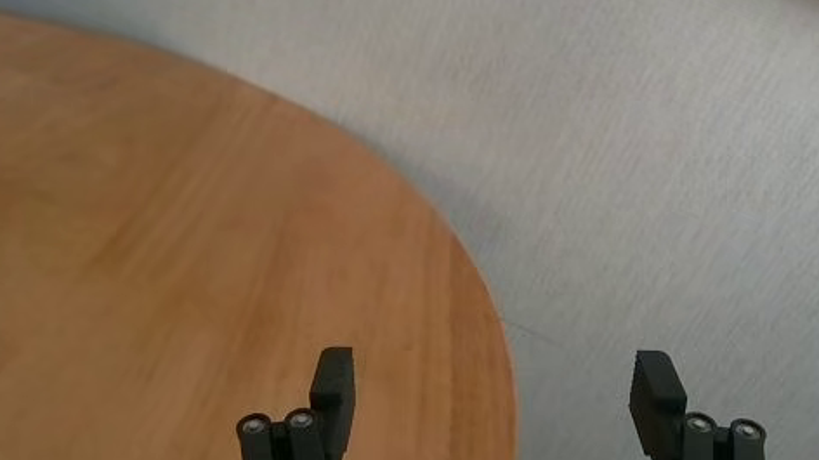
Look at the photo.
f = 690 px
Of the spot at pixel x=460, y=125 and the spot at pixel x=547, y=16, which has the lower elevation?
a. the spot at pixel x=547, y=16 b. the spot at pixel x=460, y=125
b
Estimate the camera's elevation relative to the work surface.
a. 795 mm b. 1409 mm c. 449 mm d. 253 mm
d
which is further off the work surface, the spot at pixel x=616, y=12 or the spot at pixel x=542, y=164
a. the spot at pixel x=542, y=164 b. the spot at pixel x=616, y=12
b
